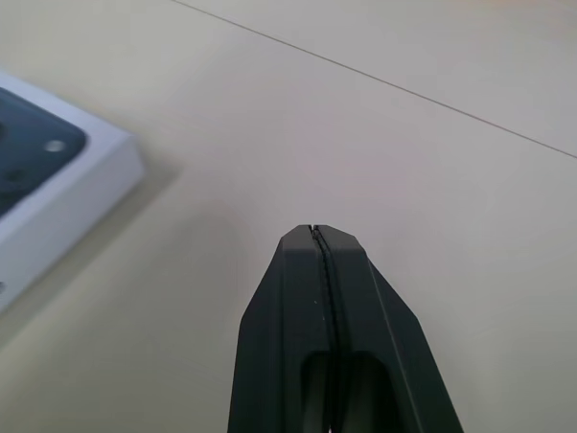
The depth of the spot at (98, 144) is 152 mm.
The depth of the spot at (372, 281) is 70 mm.
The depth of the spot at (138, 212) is 161 mm.
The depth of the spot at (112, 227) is 155 mm.
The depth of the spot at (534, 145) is 211 mm.
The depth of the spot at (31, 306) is 135 mm.
